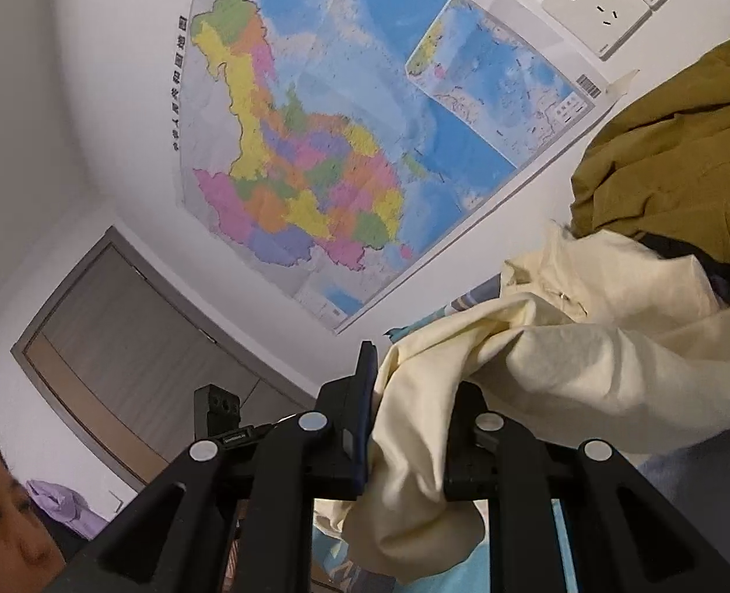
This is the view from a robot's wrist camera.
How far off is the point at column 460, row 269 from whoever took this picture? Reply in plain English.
The depth of the point at column 460, row 269 is 60.0 cm.
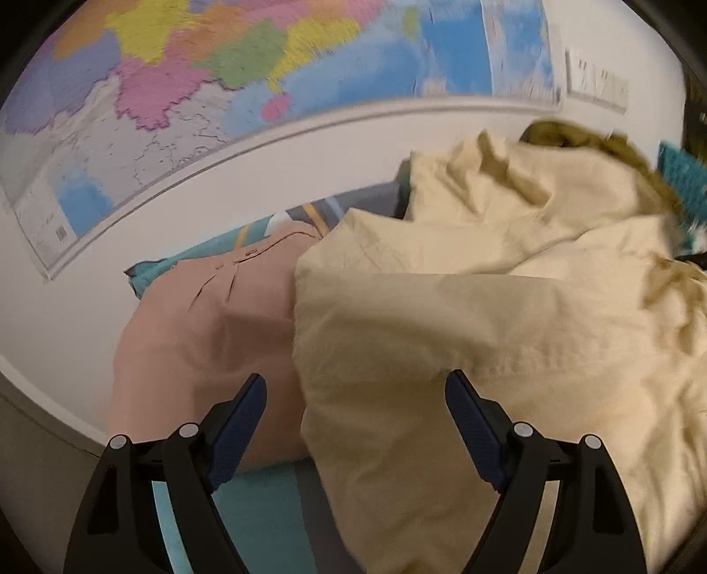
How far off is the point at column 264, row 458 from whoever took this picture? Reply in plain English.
The depth of the point at column 264, row 458 is 16.5 cm.
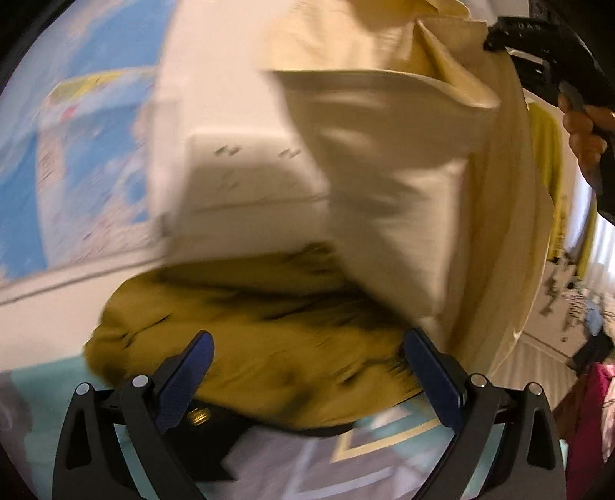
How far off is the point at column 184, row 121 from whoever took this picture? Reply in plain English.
The depth of the point at column 184, row 121 is 16.5 cm.
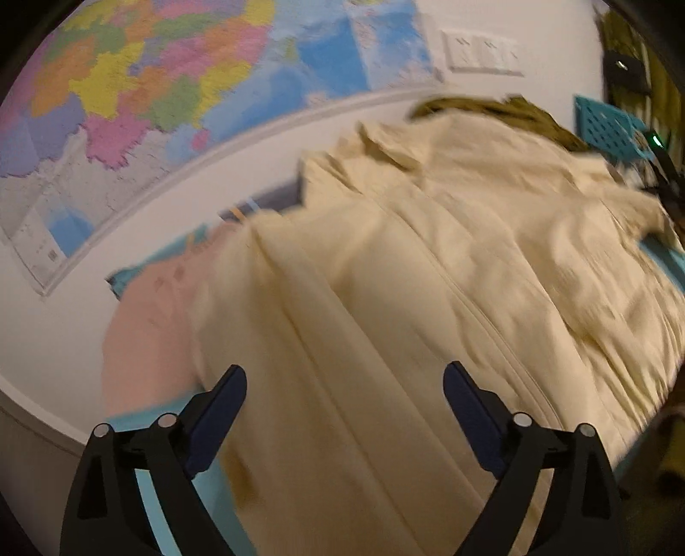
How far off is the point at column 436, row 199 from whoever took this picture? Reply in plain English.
The depth of the point at column 436, row 199 is 29.4 cm.
